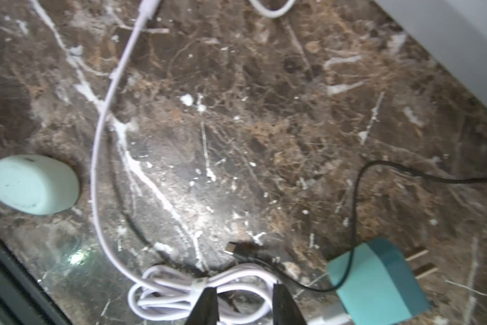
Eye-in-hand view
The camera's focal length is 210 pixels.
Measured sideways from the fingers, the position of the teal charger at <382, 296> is 3.3 in right.
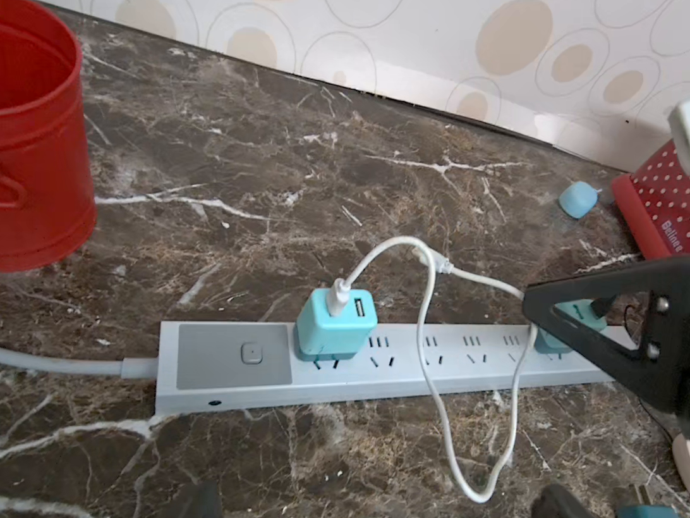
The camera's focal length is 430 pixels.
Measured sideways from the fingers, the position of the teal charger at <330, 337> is 1.0 in left.
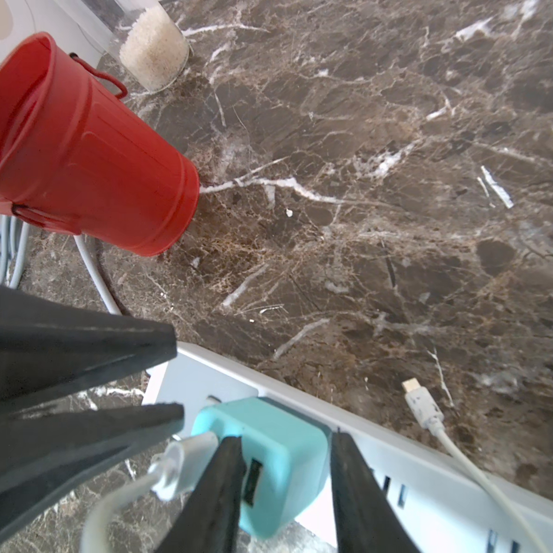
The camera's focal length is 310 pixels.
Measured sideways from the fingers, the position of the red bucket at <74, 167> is 4.9 in left.
